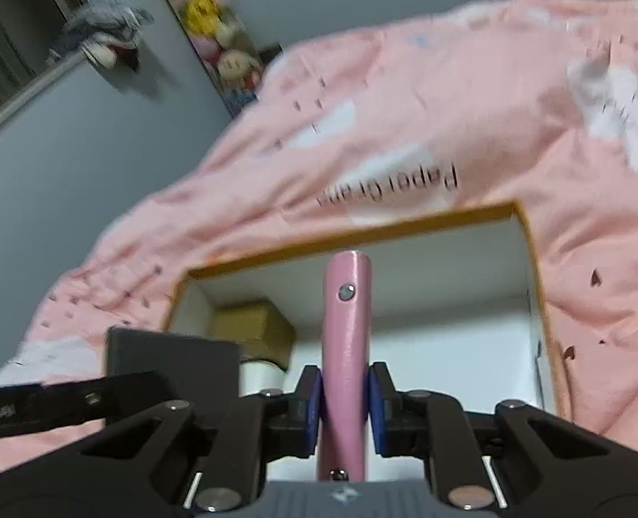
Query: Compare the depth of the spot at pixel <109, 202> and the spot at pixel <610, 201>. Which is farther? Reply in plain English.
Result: The spot at pixel <109, 202> is further.
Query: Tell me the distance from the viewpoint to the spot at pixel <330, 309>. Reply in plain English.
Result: 14 centimeters, roughly.
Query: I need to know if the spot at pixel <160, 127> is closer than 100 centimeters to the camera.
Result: no
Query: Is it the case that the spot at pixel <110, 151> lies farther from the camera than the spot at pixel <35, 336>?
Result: yes
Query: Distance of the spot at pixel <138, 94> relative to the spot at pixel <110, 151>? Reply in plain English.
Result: Best guess: 30 centimeters.
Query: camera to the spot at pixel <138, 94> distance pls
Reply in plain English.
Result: Approximately 163 centimeters.
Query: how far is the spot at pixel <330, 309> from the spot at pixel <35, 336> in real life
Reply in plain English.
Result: approx 60 centimeters
